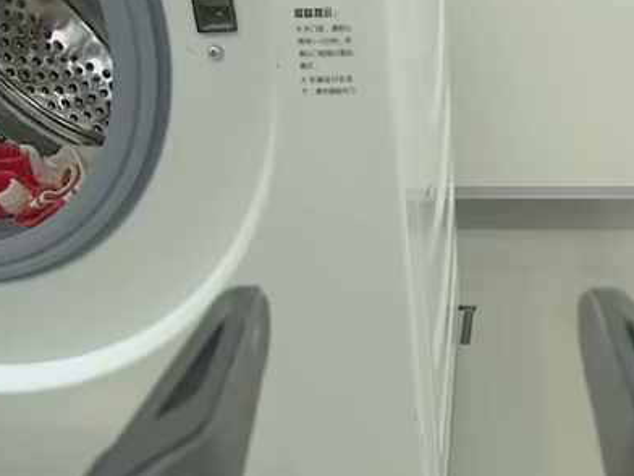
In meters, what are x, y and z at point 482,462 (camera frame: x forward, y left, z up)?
(0.667, -0.142, -0.195)

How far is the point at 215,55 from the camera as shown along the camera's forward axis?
39.7cm

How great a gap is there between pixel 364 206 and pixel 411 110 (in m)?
0.059

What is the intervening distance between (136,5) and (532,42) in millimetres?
620

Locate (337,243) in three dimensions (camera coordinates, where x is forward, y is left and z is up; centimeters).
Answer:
(41.5, -0.9, -0.3)

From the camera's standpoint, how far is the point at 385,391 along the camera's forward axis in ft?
1.491

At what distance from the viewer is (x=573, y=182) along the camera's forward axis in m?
0.965

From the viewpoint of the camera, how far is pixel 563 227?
1049 millimetres

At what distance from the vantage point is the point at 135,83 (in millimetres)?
408

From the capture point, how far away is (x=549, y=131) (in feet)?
3.097

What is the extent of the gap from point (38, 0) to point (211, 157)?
433 millimetres

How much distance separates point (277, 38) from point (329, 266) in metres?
0.120

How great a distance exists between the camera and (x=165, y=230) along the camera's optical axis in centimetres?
44.8

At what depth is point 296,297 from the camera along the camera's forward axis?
43.3 centimetres

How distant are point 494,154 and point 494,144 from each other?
13mm

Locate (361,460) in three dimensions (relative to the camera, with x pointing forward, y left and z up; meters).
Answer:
(0.482, -0.026, -0.139)

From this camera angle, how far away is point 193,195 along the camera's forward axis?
0.434 m

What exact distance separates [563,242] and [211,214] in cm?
69.0
